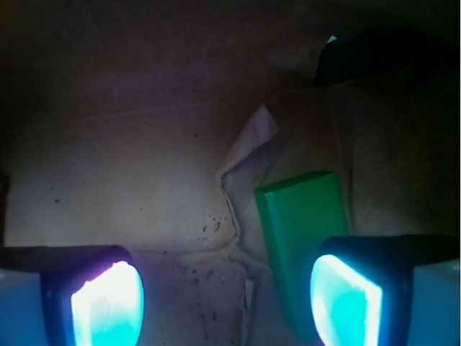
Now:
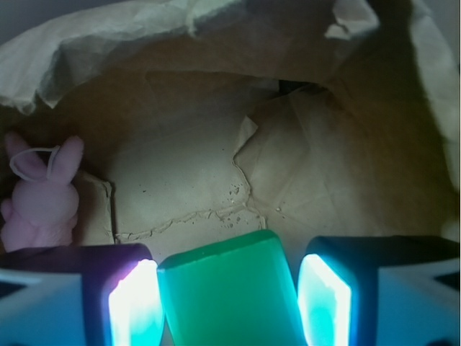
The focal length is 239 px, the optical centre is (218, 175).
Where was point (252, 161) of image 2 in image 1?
[250, 183]
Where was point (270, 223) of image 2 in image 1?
[260, 290]
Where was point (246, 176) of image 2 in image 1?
[236, 210]
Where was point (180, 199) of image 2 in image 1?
[117, 226]
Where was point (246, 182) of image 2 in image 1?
[235, 219]
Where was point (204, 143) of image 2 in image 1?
[175, 138]
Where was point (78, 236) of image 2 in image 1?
out of view
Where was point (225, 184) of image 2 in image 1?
[199, 213]
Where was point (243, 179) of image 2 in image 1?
[229, 211]
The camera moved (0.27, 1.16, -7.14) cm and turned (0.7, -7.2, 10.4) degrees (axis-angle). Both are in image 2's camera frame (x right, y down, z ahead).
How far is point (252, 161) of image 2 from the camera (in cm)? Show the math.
In image 1: (250, 183)
Lens distortion: small
Corrected for the turn = (250, 183) rotated by (-0.7, 7.2, -10.4) degrees = (282, 177)
Disparity in x = 282 − 252 = 30 px
Pixels from centre = 282 − 218 = 64 px
Depth = (focal length × move right − pixels from centre × move ahead) ÷ disparity = (239 × 0.27 − 64 × (-7.14)) ÷ 30 = (64.53 − (-456.96)) ÷ 30 = 521.49 ÷ 30 = 17.4 cm
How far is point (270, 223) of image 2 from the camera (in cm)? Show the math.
In image 1: (260, 290)
Lens distortion: small
Corrected for the turn = (260, 290) rotated by (-0.7, 7.2, -10.4) degrees = (314, 285)
Disparity in y = 285 − 223 = 62 px
Pixels from centre = 285 − 175 = 110 px
Depth = (focal length × move down − pixels from centre × move ahead) ÷ disparity = (239 × 1.16 − 110 × (-7.14)) ÷ 62 = (277.24 − (-785.4)) ÷ 62 = 1062.64 ÷ 62 = 17.1 cm
